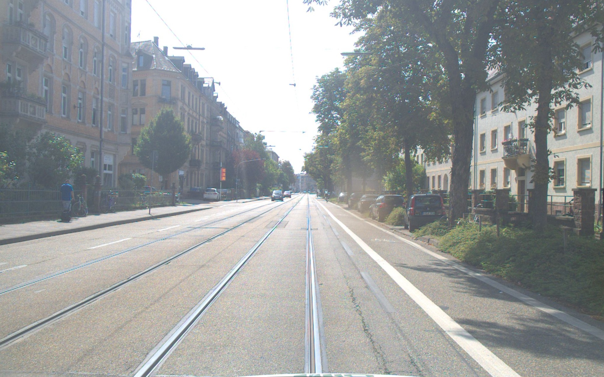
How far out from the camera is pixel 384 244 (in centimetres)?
1554

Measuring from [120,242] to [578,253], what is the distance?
37.9 ft

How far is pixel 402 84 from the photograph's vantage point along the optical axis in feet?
91.3

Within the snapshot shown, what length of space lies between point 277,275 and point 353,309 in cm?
285

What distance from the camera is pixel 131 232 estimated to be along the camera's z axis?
59.3 ft

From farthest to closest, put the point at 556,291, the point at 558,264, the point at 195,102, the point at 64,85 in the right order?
1. the point at 195,102
2. the point at 64,85
3. the point at 558,264
4. the point at 556,291

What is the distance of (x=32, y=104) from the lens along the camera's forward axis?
29238 mm

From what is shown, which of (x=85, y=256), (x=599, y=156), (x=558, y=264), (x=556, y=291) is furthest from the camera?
(x=599, y=156)

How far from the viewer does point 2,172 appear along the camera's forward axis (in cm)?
1794

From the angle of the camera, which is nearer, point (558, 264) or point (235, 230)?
point (558, 264)

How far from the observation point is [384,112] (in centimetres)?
2523

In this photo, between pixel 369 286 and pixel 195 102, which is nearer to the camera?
pixel 369 286

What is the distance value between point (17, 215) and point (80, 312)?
50.7ft

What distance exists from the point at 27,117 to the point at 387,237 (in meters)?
22.0

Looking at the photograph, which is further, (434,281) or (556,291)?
(434,281)

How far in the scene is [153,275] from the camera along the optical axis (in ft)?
30.1

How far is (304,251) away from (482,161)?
34.7 m

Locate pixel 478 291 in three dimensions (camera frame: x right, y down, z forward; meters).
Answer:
(2.83, 1.67, 8.39)

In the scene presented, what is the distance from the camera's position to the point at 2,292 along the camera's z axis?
7592mm

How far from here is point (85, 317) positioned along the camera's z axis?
6122mm

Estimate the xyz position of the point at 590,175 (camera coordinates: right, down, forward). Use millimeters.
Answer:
(15158, -495, 27184)

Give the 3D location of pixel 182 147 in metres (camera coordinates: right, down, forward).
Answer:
(-12.16, -3.56, 49.81)

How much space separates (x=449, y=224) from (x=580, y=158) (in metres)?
15.9
